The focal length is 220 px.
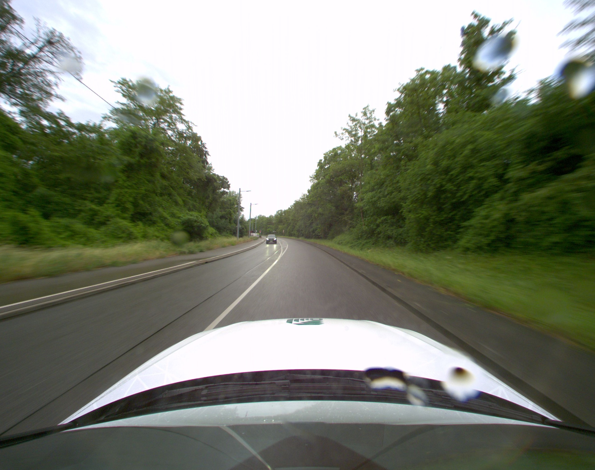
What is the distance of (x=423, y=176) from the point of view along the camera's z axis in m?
12.8

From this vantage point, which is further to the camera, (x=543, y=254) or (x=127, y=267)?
(x=127, y=267)

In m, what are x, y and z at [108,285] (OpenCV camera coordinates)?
(-5.55, 1.48, 6.40)

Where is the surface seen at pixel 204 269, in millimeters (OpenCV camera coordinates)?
(-4465, 1635, 10279)

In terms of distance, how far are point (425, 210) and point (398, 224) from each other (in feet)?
19.8

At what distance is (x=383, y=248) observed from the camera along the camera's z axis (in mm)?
17647

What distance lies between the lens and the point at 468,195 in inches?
439

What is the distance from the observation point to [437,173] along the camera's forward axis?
1140cm

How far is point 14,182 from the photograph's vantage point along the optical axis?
42.4 feet

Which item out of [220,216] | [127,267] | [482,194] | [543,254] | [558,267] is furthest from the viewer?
[220,216]

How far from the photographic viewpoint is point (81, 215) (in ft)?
51.8

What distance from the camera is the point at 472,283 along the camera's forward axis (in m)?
5.01

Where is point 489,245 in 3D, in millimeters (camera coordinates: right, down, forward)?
(7765, 473, 9210)

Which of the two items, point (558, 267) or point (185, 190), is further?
point (185, 190)

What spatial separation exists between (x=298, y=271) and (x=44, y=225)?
1297cm

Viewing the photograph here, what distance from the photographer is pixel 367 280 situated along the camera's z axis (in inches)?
288

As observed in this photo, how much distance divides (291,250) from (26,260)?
17.4m

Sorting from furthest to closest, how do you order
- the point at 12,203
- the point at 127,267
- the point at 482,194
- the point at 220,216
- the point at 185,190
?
the point at 220,216 → the point at 185,190 → the point at 12,203 → the point at 482,194 → the point at 127,267

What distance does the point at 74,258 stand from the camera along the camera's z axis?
8.20 metres

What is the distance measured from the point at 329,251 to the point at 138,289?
48.1ft

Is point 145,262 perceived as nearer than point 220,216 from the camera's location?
Yes

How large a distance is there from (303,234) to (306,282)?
68.5 meters

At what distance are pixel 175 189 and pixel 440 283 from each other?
29507mm
